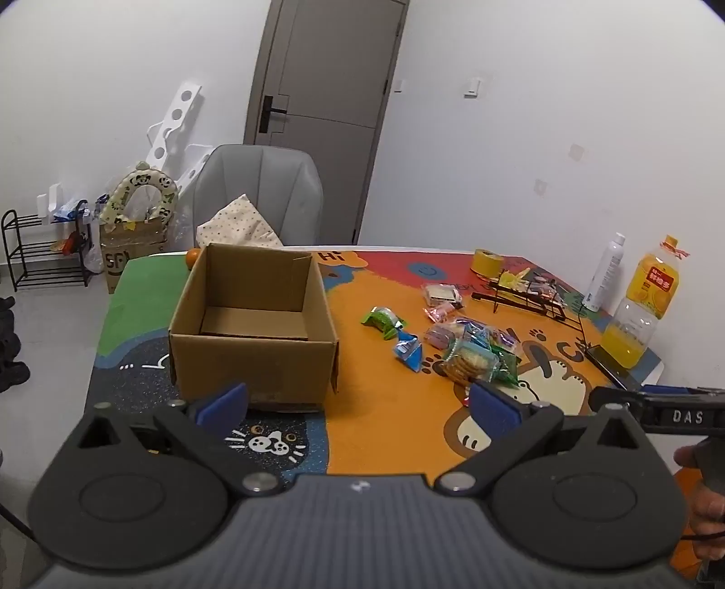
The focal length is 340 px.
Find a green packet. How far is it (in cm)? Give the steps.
Pixel: (381, 317)
Edge pixels: (370, 311), (396, 333)
Apparent size = √((396 − 370)² + (333 − 311)²) = 34 px
True size ≈ 5.2 cm
Distance from the camera = focal length × true size ÷ apparent size = 340 × 5.2 ÷ 34 = 52.0 cm
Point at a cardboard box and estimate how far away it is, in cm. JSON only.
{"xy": [250, 320], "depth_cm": 46.0}
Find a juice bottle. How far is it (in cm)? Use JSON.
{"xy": [645, 307], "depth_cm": 50.6}
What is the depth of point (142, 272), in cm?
52.8
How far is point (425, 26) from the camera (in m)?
1.510
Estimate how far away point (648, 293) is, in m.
0.494
